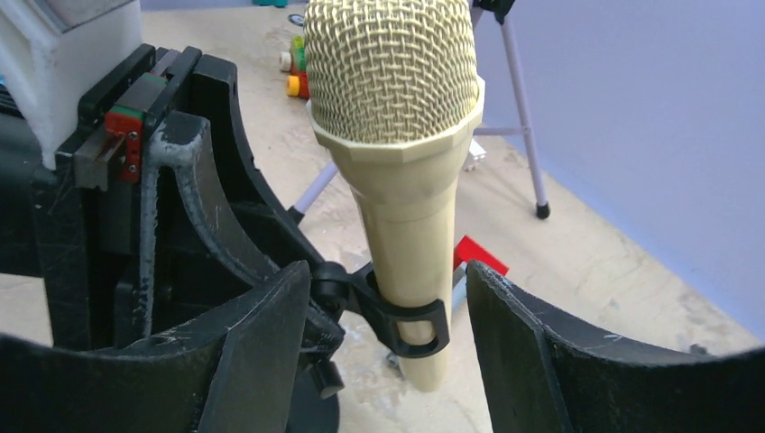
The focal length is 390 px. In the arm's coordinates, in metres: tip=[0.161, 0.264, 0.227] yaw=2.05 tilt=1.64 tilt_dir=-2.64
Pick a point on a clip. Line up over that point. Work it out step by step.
Clip: pixel (410, 323)
Spot straight below the gripper: (384, 291)
Gap right in the image: about 0.019 m
Gap up in the image: about 0.004 m
Image right, in the arm's axes = (cos(yaw), sin(yaw)) = (cos(2.05), sin(2.05)) = (-0.461, 0.887)
Image up, in the arm's axes = (-sin(yaw), cos(yaw)) = (-0.887, -0.461)
Move = gap right * image right + gap up * image up = 0.019 * (-0.461, 0.887) + 0.004 * (-0.887, -0.461) = (-0.012, 0.015) m
New position = tip + move = (0.161, 0.264) + (-0.012, 0.015) = (0.149, 0.279) m
Distance to move = sqrt((-0.012)^2 + 0.015^2) = 0.019 m
Lined up before moving (within 0.02 m)? 0.019 < 0.02, so yes
